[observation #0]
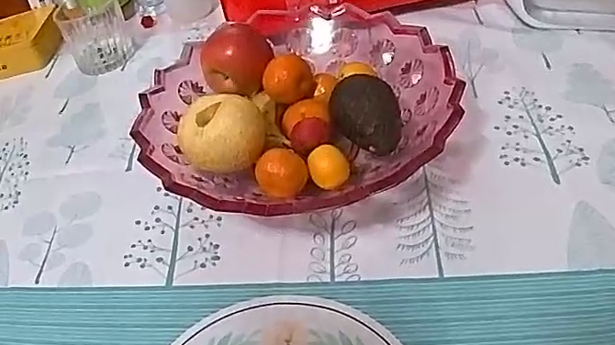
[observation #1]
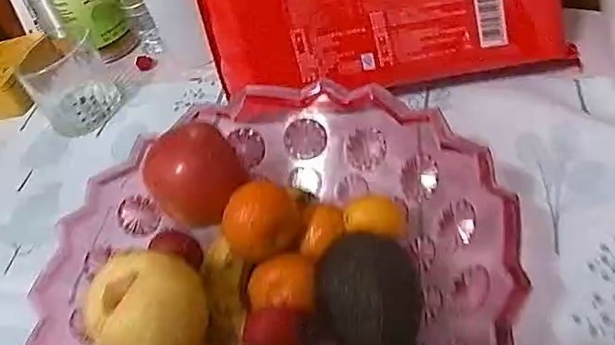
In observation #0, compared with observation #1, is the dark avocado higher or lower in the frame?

Higher

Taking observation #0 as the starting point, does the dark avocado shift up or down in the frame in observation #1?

Down

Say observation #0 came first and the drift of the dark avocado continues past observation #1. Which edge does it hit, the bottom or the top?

The bottom

